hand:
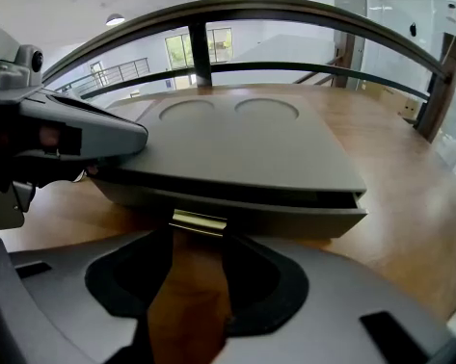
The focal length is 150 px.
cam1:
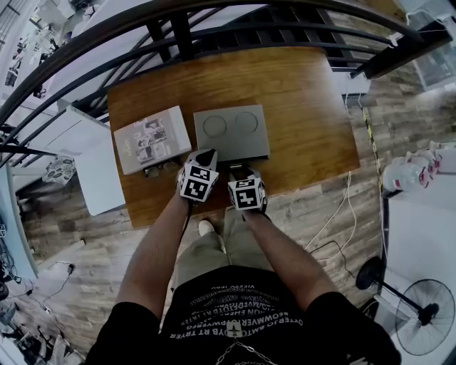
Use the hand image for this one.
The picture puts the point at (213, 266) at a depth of 11 centimetres.
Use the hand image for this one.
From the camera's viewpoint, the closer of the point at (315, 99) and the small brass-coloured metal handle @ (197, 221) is the small brass-coloured metal handle @ (197, 221).
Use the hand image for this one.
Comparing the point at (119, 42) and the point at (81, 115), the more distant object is the point at (119, 42).
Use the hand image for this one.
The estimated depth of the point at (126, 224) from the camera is 13 centimetres.
